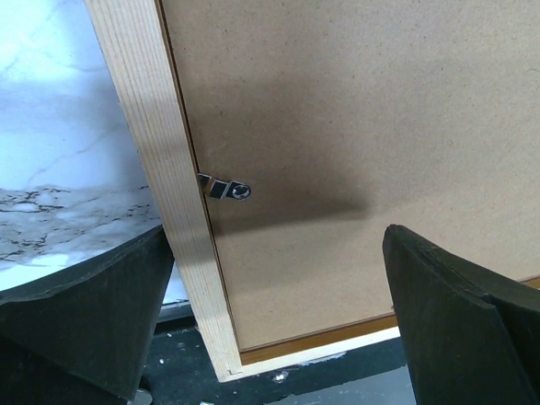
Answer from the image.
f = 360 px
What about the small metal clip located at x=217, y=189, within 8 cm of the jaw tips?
Yep

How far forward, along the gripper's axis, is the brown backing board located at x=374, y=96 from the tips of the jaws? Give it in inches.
1.1 in

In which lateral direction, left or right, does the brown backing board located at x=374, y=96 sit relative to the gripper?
Right

